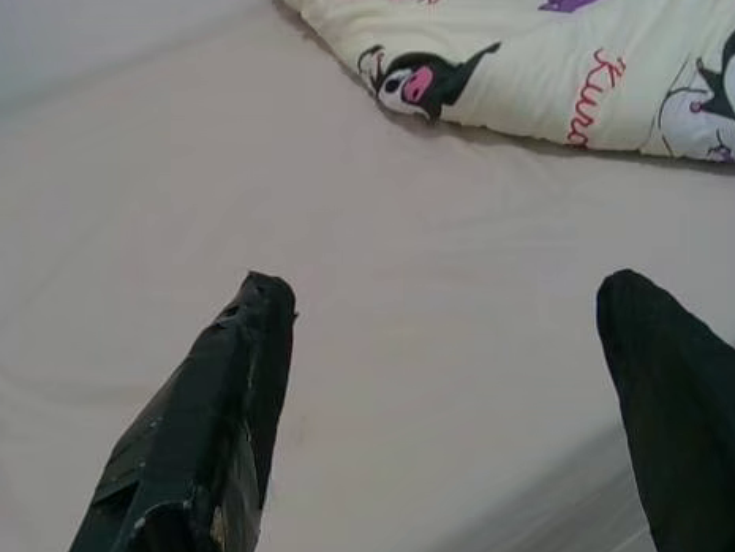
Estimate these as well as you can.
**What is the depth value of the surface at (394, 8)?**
815mm

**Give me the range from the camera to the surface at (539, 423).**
475mm

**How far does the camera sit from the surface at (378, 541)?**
439mm

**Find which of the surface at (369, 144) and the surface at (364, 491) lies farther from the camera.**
the surface at (369, 144)

